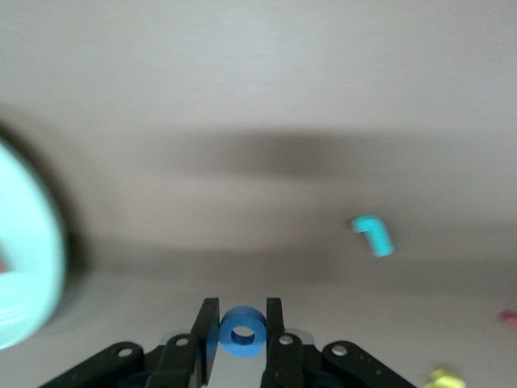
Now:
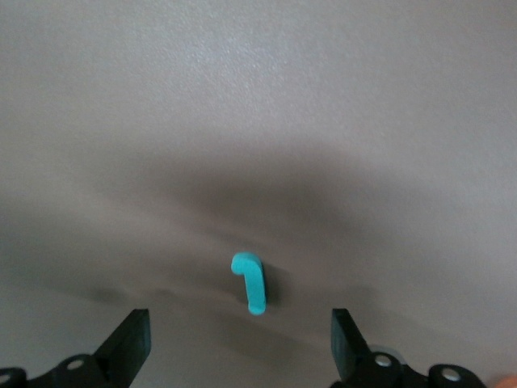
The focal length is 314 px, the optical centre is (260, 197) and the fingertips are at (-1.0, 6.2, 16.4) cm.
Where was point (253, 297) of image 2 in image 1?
[382, 243]
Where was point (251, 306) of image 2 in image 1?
[383, 250]
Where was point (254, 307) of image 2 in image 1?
[384, 250]
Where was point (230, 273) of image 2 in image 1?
[352, 233]
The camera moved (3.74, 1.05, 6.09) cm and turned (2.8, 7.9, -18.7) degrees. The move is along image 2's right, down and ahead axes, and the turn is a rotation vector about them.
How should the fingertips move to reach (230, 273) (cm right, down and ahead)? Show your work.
In image 1: (352, 233)
Lens distortion: small
Corrected for the turn = (352, 233) rotated by (-2.8, -7.9, 18.7) degrees = (290, 267)
Shift in x = 290 − 230 = 60 px
Pixels from centre = 290 − 260 = 30 px
Depth = (focal length × move right − pixels from centre × move ahead) / shift = (314 × 3.74 − 30 × 6.09) / 60 = (1174.36 − 182.7) / 60 = 991.66 / 60 = 16.5 cm
Right of the camera = (x − centre x) × depth / focal length = (230 − 260) × 16.5 / 314 = -1.6 cm
Down from the camera = (y − centre y) × depth / focal length = (273 − 197) × 16.5 / 314 = 4.0 cm
From the fingertips = (right, down, depth) − fingertips = (-1.6, 4.0, 16.5) − (-1.0, 6.2, 16.4) = (-0.6, -2.2, 0.1) cm
Is that point where the fingertips would close? no
